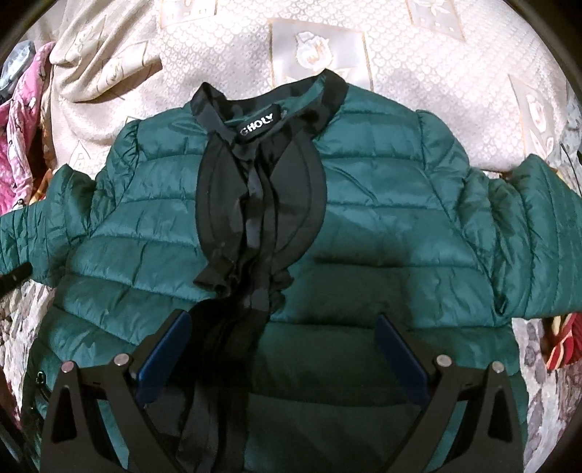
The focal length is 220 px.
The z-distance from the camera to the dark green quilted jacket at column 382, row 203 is 6.8 inches.
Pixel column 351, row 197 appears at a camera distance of 7.2 inches.
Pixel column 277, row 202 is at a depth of 7.4 inches.
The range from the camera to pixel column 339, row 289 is 5.7 inches.
